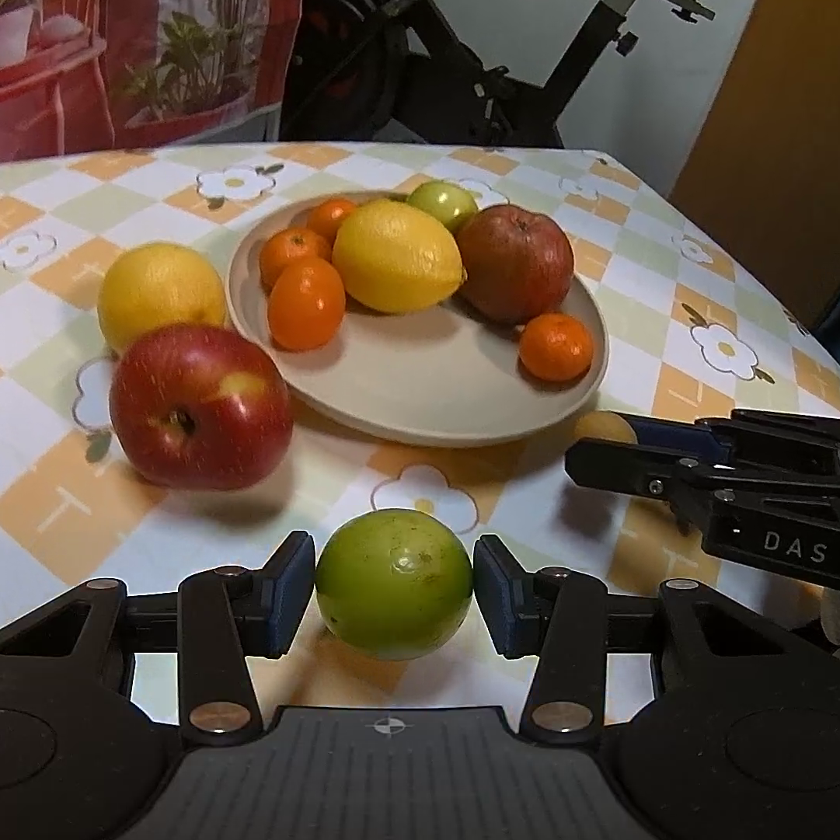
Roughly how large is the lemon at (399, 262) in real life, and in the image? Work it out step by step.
Real size ≈ 5.8 cm
Edges: (371, 201), (421, 309)
Apparent size = √((421 − 371)² + (309 − 201)²) = 119 px
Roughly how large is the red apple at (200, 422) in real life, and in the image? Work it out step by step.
Real size ≈ 5.7 cm
Edges: (200, 325), (200, 489)
Apparent size = 489 − 325 = 164 px
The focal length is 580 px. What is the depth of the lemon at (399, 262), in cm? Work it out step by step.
Depth = focal length × real size ÷ apparent size = 580 × 5.8 ÷ 119 = 28.3 cm
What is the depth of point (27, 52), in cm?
60.7
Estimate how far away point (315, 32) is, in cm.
114.4
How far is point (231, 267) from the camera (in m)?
0.267
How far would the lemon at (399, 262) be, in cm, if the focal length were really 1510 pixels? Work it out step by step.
Depth = focal length × real size ÷ apparent size = 1510 × 5.8 ÷ 119 = 73.6 cm
